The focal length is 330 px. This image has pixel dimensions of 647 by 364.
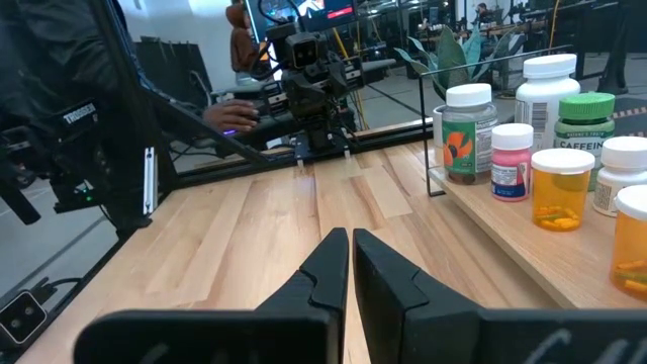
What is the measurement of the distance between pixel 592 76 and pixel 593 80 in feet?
0.292

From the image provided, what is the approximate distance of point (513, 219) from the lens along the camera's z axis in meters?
0.325

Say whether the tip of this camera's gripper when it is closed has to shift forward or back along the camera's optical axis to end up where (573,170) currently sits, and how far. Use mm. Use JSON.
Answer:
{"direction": "forward", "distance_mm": 160}

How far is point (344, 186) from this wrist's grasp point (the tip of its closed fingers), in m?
0.487

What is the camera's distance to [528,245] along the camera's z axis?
28.6 cm

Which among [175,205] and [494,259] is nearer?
[494,259]

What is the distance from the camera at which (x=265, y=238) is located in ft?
1.549

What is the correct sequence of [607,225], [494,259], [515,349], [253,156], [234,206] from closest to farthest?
1. [515,349]
2. [607,225]
3. [494,259]
4. [234,206]
5. [253,156]

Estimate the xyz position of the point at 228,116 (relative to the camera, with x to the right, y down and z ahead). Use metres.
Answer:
(-0.260, -0.189, 0.913)

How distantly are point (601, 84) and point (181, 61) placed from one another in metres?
5.319

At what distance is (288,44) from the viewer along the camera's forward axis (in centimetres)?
55.1

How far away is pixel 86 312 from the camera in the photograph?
0.386 meters

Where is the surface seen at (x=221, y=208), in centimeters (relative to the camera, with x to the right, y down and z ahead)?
(-18.5, 4.5, 60.3)

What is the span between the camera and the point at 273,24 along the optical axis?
59.6 centimetres

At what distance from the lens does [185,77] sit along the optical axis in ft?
14.653

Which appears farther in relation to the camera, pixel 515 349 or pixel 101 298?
pixel 101 298

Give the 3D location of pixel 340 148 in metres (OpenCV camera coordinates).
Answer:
(0.041, -0.082, 0.741)

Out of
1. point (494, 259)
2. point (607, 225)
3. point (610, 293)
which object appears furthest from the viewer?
point (494, 259)

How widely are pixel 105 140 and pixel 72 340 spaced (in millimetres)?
558

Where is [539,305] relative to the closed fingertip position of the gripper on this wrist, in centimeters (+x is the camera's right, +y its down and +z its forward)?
(17.6, 8.6, 16.9)

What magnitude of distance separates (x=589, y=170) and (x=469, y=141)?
0.439 ft

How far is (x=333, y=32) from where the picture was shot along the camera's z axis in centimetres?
111.5

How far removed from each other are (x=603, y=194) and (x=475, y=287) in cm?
14.5

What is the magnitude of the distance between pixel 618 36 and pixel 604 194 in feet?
16.692

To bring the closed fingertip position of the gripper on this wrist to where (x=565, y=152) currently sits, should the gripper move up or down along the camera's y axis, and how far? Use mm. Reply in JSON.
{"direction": "up", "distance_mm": 48}

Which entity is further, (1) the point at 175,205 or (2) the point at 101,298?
(1) the point at 175,205

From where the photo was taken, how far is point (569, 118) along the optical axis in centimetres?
33.2
